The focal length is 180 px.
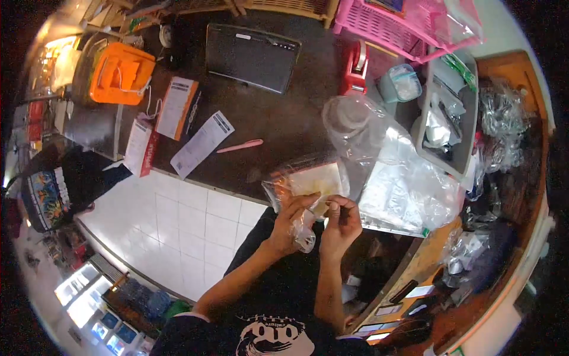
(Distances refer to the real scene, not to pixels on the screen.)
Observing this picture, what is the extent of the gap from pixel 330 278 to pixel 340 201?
0.165m

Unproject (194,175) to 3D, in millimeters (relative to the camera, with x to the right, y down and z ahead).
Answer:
(-287, -1, 531)

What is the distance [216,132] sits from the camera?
19.56 inches

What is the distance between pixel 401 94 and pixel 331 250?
414 mm

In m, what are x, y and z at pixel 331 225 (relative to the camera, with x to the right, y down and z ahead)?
(0.089, 0.094, 0.326)

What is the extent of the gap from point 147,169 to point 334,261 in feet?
2.073

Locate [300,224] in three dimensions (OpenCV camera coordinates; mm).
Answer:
(28, 85, 305)

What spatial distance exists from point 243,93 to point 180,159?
28.8cm

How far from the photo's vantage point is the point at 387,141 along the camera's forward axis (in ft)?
1.565

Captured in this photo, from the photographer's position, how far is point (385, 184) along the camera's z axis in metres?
0.506

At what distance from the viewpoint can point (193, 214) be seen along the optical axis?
1486 mm

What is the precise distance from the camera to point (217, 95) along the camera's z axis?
47.3 cm

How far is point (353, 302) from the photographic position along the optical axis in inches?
50.72

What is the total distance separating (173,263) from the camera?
175.2 centimetres

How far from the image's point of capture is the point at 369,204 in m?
0.516

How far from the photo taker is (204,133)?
0.496 m
